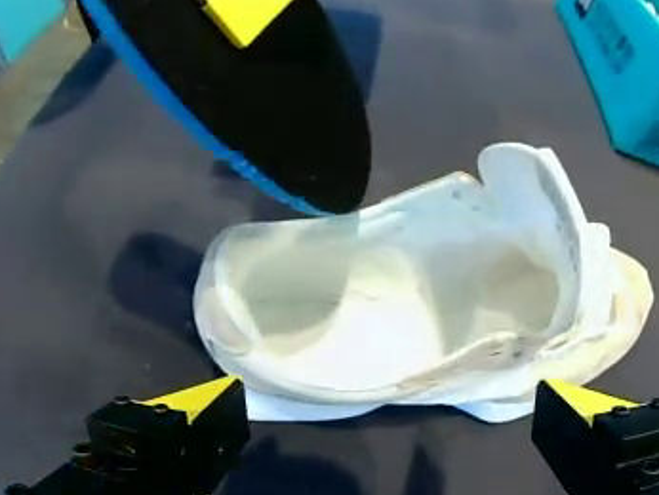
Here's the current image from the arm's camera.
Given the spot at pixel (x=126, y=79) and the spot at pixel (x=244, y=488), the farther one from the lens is the spot at pixel (x=126, y=79).
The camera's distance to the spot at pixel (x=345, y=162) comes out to 136 mm.
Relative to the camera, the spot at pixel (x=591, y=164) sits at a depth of 334 mm.
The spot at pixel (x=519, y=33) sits 446 mm from the camera.
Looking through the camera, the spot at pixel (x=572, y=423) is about 75 mm away.
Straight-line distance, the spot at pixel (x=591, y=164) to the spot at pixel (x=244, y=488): 408 mm.
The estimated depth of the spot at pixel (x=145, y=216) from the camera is 288 mm.
